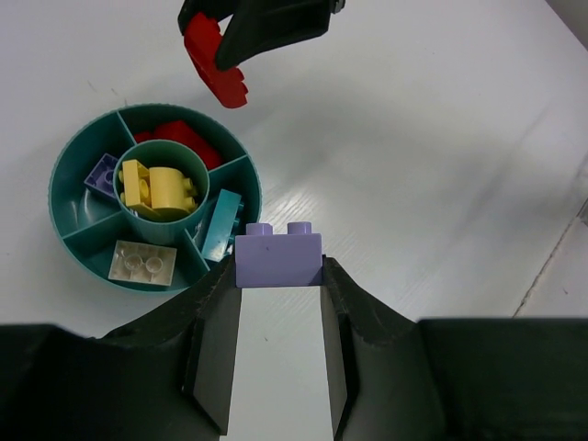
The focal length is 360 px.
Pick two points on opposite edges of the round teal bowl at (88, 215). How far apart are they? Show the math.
Real size ≈ 12.6 cm
Edge pixels: (84, 127), (202, 246)
Size in pixels = √((202 − 84)² + (246 − 127)²) = 168 px
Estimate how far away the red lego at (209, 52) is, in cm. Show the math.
Real size ≈ 6.4 cm
Edge pixels: (193, 18), (236, 108)
Size in pixels = √((236 − 193)² + (108 − 18)²) = 100 px
Depth = focal length × real size ÷ size in pixels = 360 × 6.4 ÷ 100 = 23.0 cm
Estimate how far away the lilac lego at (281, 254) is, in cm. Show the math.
Real size ≈ 3.1 cm
Edge pixels: (235, 256), (322, 254)
Size in pixels = √((322 − 235)² + (256 − 254)²) = 87 px
Depth = focal length × real size ÷ size in pixels = 360 × 3.1 ÷ 87 = 12.8 cm
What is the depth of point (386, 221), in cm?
43.1
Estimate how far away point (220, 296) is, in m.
0.10
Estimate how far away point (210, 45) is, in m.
0.22
